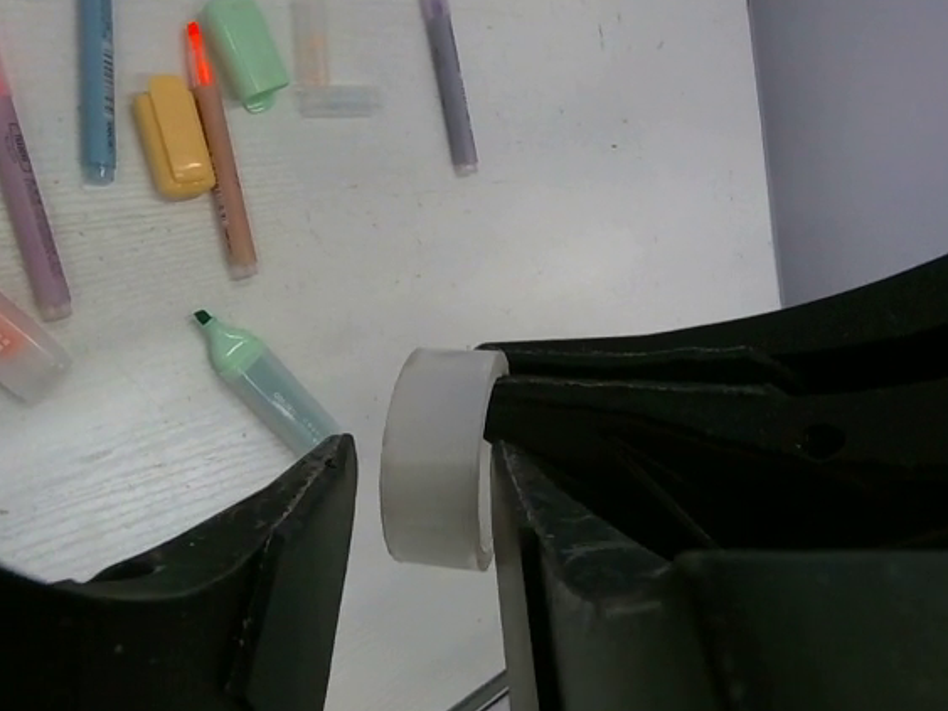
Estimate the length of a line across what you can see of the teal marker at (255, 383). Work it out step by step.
Real size ≈ 2.3 cm
Opposite edges: (241, 397), (279, 362)
Size in the image = √((279 − 241)² + (397 − 362)²) = 52 px
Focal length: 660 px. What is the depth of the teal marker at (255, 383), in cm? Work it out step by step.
Distance = focal length × real size ÷ size in the image = 660 × 2.3 ÷ 52 = 29.2 cm
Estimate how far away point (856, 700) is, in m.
0.03
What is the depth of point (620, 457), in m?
0.15
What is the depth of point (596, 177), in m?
0.43
